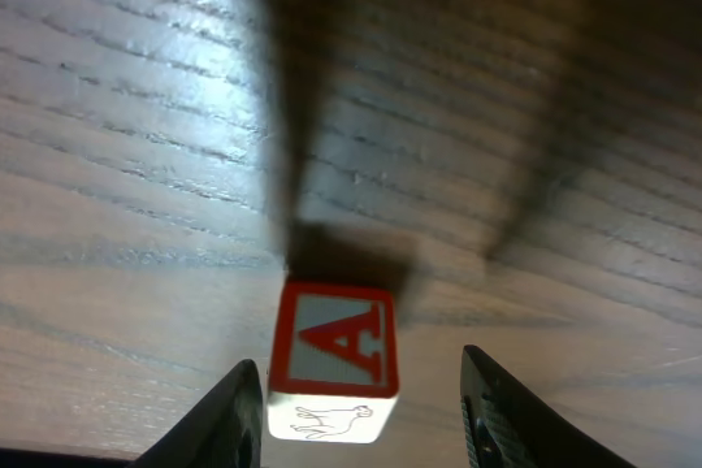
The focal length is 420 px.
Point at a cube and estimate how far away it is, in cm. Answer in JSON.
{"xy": [332, 382], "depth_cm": 9.0}
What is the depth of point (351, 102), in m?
0.073
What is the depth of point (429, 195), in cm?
8.8
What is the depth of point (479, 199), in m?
0.089
